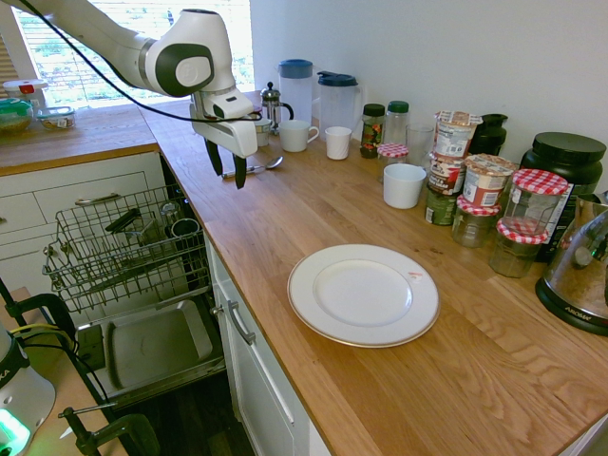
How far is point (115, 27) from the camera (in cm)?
61.1
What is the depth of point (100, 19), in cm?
58.4
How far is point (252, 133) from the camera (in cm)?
71.7
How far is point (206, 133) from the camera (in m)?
0.804
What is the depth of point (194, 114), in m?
0.806
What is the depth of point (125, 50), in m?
0.624
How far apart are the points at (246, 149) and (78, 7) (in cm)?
33.5
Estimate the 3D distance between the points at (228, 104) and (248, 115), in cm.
4.5
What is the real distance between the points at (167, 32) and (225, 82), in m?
0.125
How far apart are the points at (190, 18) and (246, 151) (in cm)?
24.1
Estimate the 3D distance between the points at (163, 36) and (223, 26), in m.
0.109
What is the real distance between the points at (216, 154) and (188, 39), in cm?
27.8
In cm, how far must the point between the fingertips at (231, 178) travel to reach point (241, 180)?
5.3
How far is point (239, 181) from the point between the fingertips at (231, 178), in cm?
5.3
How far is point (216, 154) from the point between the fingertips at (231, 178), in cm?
6.4
